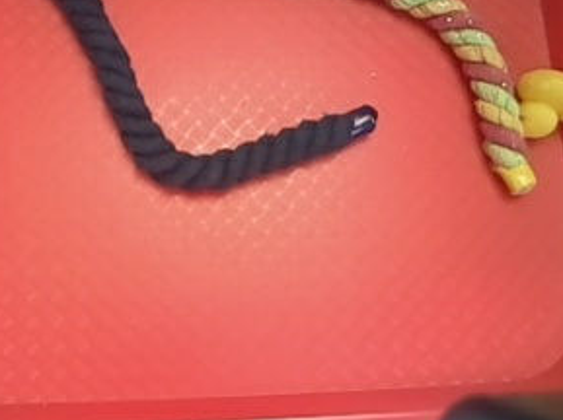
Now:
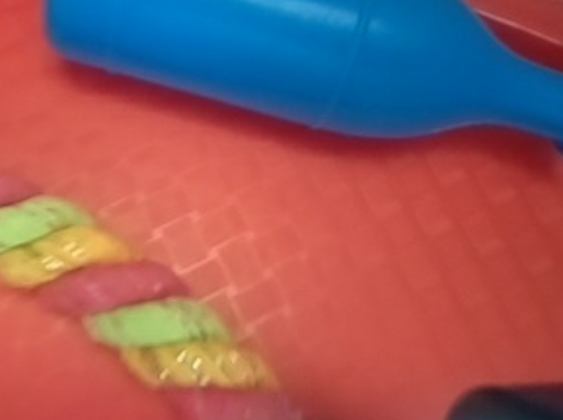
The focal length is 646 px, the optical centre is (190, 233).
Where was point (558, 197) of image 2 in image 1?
out of view
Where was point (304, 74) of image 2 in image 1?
out of view
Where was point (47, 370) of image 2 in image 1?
[324, 6]
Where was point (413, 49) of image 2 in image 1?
out of view
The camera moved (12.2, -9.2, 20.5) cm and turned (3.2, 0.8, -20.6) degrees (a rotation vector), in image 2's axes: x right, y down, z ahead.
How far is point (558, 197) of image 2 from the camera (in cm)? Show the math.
In image 1: out of view, so can't triangulate
Depth by eye ≈ 13.5 cm
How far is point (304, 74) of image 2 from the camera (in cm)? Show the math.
In image 1: out of view, so can't triangulate
Depth by eye ≈ 11.2 cm
